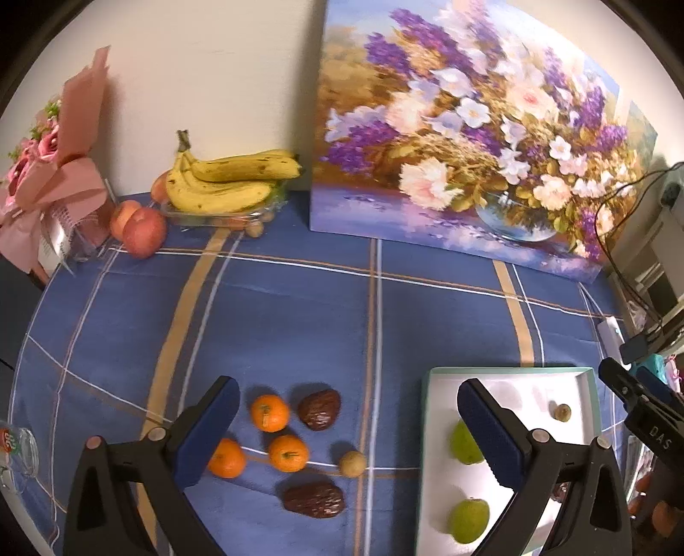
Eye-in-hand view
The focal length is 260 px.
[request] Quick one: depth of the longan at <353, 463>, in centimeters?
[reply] ~20 centimeters
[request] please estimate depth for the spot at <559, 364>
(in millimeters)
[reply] ~282 millimeters
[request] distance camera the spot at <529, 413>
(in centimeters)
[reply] ~25 centimeters
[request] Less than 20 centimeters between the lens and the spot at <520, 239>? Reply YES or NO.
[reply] NO
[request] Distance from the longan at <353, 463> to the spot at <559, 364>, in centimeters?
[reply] ~32 centimeters
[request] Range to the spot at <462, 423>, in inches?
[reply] ~9 inches
